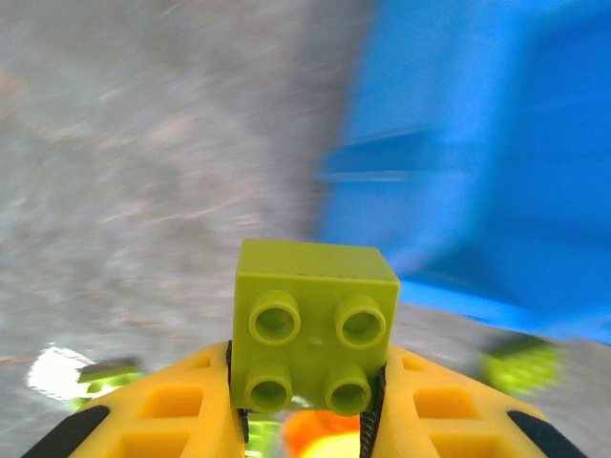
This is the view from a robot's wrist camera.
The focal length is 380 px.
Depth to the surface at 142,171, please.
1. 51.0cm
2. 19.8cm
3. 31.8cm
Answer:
2. 19.8cm
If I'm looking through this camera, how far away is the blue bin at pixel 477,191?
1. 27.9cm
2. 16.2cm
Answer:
1. 27.9cm
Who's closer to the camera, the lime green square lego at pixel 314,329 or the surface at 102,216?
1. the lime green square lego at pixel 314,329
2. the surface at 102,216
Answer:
1. the lime green square lego at pixel 314,329
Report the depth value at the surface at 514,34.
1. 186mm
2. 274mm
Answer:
2. 274mm
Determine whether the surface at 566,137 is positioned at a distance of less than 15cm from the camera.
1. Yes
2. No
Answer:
2. No
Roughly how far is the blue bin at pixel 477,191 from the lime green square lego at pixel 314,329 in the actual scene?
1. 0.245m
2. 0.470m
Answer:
1. 0.245m
